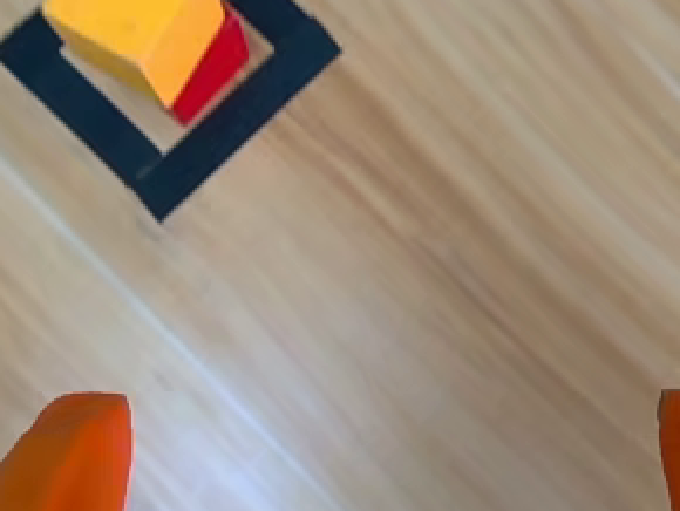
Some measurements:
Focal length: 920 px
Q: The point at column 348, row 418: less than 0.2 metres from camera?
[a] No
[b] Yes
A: [a] No
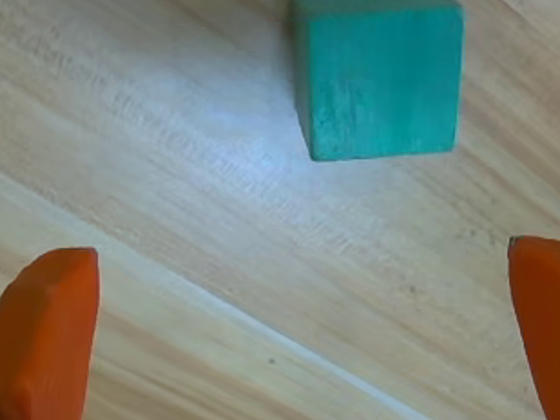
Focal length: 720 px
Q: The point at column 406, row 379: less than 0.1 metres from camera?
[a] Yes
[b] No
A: [b] No
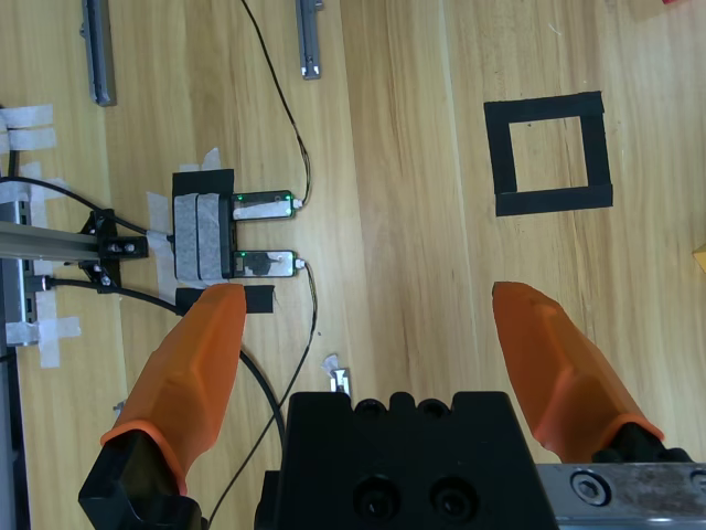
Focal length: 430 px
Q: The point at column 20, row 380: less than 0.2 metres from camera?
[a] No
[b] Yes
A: [a] No
